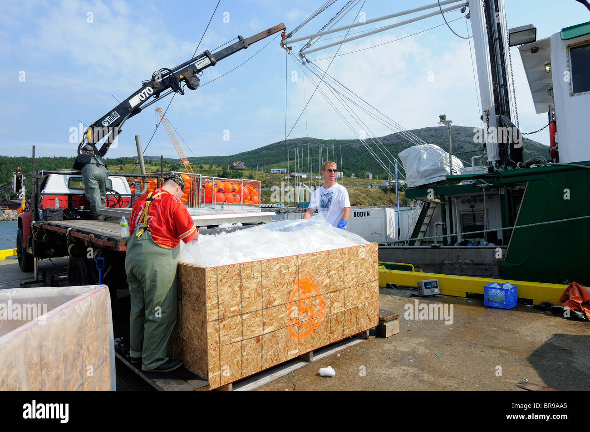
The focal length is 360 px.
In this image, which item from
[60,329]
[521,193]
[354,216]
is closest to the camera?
[60,329]

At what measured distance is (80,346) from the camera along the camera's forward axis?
2.13 meters

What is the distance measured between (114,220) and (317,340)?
200 inches

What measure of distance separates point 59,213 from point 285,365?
6.50m

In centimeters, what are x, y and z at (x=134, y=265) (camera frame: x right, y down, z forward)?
(-147, 45, 329)

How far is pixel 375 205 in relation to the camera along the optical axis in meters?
38.9

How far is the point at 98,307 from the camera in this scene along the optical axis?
7.96 feet

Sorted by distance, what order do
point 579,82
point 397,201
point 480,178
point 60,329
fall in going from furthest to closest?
point 397,201
point 480,178
point 579,82
point 60,329

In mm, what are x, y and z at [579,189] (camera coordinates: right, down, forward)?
(4983, -469, 6293)

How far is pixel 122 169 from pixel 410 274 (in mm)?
52528

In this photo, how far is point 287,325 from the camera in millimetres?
3613

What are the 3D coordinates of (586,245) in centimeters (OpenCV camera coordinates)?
(506, 52, 624)

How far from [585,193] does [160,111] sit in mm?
16481

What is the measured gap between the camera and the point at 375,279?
463 centimetres

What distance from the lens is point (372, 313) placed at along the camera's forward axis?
4.61 m

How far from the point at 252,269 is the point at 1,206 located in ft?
288

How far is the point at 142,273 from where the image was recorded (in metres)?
3.27

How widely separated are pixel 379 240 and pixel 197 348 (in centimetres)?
1369

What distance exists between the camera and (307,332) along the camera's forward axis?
3811 mm

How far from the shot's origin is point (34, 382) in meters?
1.70
